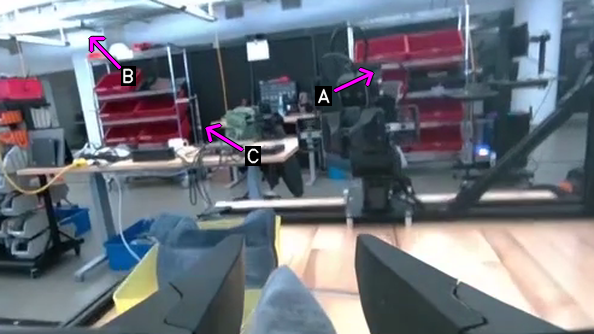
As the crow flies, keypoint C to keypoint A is 13.3 feet.
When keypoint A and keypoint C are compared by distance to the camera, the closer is keypoint A.
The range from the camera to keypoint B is 15.6 feet.
